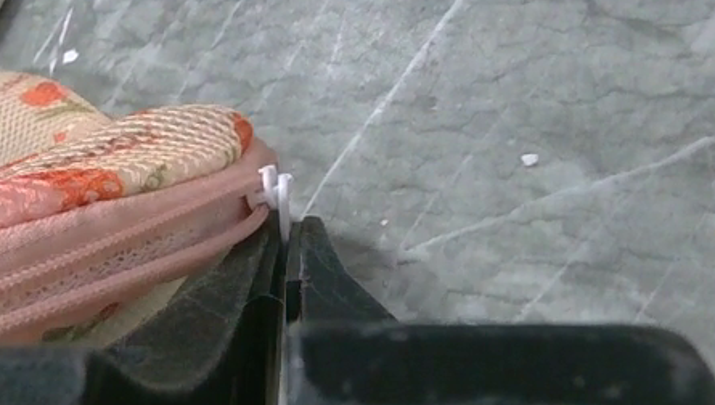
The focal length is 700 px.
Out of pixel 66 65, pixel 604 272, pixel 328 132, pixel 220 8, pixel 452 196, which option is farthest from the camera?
pixel 66 65

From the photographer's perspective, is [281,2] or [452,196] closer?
[452,196]

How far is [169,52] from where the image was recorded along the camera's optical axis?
0.268m

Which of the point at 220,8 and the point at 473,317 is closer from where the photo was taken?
the point at 473,317

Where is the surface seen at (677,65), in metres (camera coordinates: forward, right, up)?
(0.190, 0.086, 0.037)

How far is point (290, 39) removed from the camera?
0.244 meters

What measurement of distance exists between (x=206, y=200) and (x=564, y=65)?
0.394 feet

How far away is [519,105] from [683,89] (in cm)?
4.3

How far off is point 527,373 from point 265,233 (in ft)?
0.326

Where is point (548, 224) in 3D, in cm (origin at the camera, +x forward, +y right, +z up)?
(19.9, 5.3, -0.6)

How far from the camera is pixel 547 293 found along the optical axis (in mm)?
196

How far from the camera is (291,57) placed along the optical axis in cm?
24.3

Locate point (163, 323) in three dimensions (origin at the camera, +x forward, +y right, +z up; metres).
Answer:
(0.086, -0.024, -0.015)

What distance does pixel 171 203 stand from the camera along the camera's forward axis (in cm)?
12.8

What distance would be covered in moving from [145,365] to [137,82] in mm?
220

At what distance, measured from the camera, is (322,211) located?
229mm

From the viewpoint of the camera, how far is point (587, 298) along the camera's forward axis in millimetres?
192

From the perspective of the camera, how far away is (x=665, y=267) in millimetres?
185

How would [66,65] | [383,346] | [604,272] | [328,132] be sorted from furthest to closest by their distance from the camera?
[66,65] > [328,132] > [604,272] > [383,346]

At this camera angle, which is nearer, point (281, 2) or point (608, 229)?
point (608, 229)

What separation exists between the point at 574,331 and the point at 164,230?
0.103 meters

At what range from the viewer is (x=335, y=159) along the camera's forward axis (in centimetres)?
23.0

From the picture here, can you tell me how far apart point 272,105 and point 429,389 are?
0.714ft
